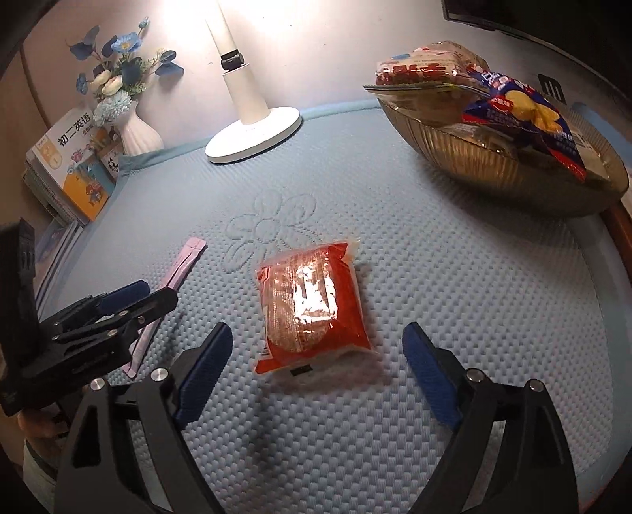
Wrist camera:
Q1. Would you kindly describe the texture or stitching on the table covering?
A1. It has a dimpled, quilted texture with a stitched flower outline.

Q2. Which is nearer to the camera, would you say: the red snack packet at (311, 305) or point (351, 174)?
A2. red snack packet at (311, 305)

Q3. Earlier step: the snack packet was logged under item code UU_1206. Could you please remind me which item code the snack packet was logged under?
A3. UU_1206

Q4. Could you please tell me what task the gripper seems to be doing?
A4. Picking up a packaged snack

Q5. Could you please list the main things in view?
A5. Snack packets, bowl, lamp base, flower vase, books, pink stick-shaped packet, grippers

